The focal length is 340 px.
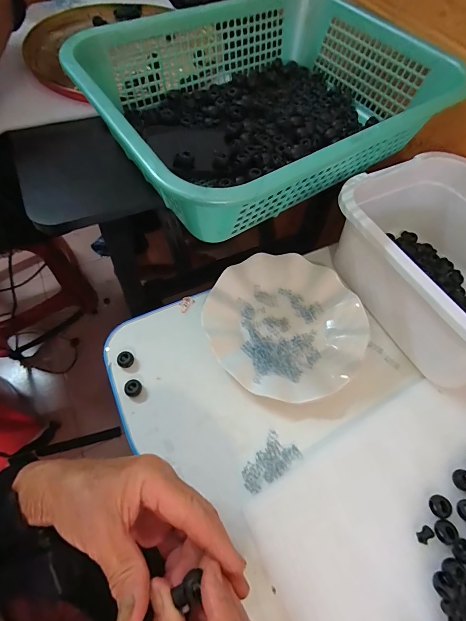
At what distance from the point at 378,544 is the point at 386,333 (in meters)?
0.217

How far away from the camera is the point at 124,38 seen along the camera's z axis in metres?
0.366

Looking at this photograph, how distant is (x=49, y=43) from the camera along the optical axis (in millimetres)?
492

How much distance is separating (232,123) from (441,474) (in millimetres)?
439

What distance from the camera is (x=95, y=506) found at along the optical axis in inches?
9.83

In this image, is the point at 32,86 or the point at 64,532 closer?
the point at 64,532

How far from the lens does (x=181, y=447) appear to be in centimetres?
35.0

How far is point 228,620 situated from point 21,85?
0.585m

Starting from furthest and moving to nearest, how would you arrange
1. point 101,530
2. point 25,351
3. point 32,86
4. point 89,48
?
1. point 25,351
2. point 32,86
3. point 89,48
4. point 101,530

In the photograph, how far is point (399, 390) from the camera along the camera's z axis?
39.6cm

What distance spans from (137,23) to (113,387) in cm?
41.8

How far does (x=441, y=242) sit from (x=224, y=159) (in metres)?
0.326

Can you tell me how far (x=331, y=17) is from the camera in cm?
45.0

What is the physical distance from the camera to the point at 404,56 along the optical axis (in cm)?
40.9

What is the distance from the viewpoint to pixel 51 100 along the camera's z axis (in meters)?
0.430

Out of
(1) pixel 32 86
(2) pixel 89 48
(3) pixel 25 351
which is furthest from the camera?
(3) pixel 25 351

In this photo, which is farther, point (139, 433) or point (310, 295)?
point (310, 295)

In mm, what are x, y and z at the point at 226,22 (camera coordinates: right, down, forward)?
(-8, -380, 416)

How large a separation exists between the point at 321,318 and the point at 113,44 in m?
0.409

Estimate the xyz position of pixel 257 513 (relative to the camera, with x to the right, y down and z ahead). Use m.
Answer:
(0.021, 0.180, 0.325)

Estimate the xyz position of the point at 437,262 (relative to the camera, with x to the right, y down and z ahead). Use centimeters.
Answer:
(28.2, -6.8, 47.5)

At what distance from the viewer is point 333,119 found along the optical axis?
0.430m

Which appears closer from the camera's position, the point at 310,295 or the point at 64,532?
the point at 64,532
